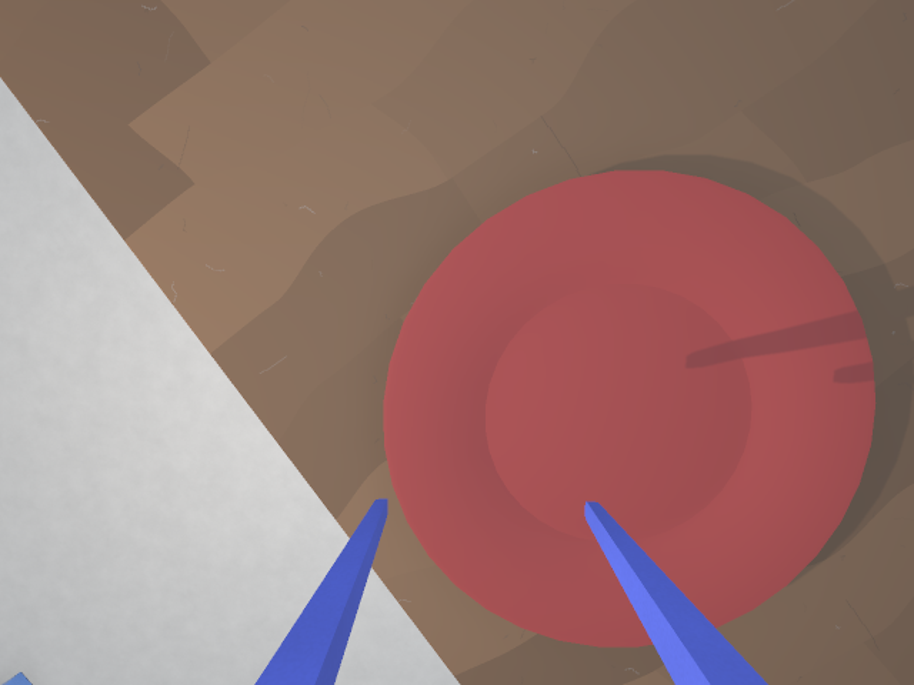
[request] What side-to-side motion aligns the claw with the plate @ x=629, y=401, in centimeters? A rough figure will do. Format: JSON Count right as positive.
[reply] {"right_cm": 8}
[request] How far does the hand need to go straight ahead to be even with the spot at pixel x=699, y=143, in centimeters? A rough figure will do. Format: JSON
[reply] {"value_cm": 8}
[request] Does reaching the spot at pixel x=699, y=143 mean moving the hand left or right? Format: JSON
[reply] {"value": "right"}
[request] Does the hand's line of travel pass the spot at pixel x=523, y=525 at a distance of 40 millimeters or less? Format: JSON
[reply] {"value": false}
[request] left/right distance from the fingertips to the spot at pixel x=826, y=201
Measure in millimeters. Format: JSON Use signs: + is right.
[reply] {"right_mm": 177}
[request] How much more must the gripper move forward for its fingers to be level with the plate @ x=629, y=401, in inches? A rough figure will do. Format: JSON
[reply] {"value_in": 3}
